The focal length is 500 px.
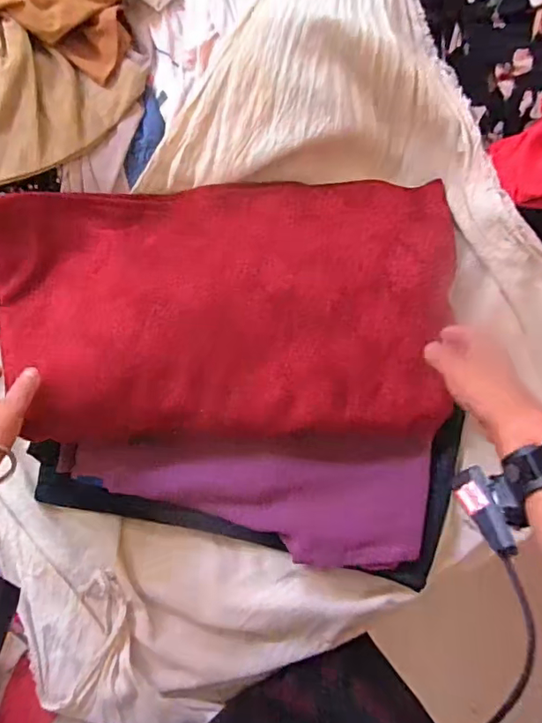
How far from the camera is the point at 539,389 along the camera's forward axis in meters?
0.645

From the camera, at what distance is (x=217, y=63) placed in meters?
0.585

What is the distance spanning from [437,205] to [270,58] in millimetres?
278

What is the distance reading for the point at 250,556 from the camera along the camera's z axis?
63.4 centimetres

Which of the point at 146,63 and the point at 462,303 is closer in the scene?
the point at 146,63

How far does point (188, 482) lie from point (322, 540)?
6.60 inches

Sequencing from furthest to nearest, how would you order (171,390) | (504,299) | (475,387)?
1. (504,299)
2. (171,390)
3. (475,387)

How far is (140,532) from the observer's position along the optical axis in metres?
0.625

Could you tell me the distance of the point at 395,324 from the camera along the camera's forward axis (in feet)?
1.967

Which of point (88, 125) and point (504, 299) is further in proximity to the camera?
point (504, 299)

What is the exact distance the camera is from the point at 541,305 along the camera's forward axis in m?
0.639

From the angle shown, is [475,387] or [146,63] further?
[146,63]

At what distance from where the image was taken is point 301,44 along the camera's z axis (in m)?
0.581

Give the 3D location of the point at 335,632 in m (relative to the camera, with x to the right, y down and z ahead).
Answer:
(0.075, 0.336, 0.651)

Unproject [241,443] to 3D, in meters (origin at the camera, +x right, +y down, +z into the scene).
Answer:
(-0.037, 0.092, 0.573)

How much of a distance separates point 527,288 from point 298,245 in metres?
0.279

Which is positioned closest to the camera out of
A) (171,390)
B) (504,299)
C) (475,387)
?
(475,387)

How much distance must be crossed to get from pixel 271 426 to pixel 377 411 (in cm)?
12.2

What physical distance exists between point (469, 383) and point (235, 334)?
238mm

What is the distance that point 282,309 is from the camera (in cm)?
57.8

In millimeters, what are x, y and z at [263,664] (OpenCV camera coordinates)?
(-13, 376, 642)

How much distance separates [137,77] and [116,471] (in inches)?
19.14

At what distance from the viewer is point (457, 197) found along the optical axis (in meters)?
0.662
